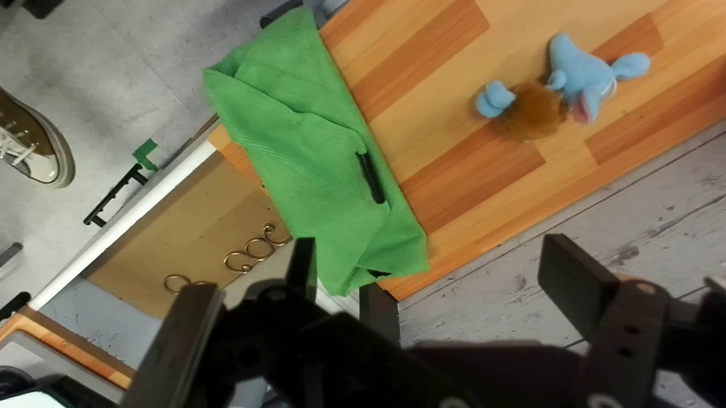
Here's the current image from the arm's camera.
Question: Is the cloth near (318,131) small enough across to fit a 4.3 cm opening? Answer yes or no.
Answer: no

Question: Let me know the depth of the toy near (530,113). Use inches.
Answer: 11.5 in

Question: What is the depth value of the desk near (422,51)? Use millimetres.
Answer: 297 mm

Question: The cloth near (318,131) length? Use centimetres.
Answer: 23.2 cm

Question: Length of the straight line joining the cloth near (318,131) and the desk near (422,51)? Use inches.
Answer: 3.8 in

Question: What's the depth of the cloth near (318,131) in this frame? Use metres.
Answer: 0.321 m

